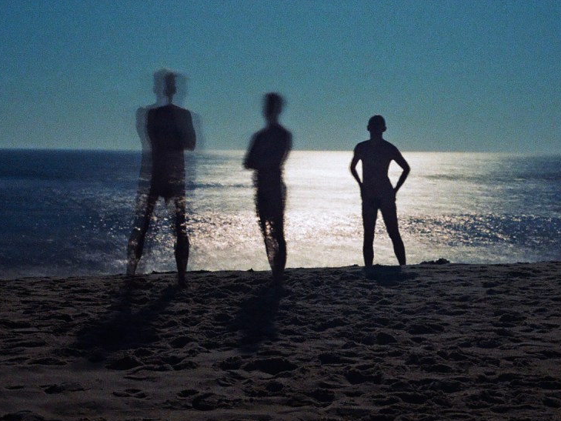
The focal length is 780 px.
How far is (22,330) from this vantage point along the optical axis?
5412 millimetres

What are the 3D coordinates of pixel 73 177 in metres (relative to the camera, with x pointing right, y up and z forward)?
(-17.10, 2.72, 65.13)

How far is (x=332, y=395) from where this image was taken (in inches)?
156

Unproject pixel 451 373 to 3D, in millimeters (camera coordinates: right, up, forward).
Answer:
(957, -912, 4335)

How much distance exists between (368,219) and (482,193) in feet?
125

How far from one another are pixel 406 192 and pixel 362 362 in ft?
142

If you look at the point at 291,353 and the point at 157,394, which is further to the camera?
the point at 291,353

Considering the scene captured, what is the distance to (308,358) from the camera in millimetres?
4701

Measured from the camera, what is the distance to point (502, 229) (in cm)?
2183

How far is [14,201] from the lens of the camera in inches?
1311

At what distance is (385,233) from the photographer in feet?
59.9

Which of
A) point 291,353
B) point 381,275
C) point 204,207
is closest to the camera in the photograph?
point 291,353

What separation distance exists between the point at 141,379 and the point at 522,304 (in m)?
3.48

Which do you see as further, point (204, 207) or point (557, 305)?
point (204, 207)

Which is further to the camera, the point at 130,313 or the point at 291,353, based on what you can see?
the point at 130,313

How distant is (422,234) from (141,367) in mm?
16253

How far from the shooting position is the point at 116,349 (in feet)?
16.1

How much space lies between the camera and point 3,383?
410 cm

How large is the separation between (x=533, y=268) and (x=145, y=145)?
14.7ft

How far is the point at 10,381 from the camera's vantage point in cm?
414

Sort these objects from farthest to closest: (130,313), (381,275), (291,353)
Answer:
(381,275) → (130,313) → (291,353)

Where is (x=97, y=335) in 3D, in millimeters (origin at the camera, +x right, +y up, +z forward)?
(-1228, -838, 5263)

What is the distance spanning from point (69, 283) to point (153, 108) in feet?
6.58
